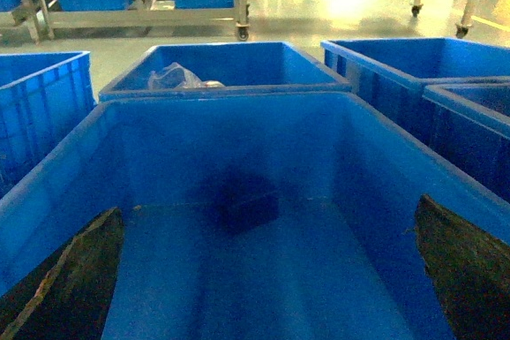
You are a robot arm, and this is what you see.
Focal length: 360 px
The lateral move that lines the hand up with the blue bin seen at (52, 175) is fifteen centimetres to the left.
Along where the gripper points, the separation between its tips and the blue bin seen at (52, 175) is sixteen centimetres.
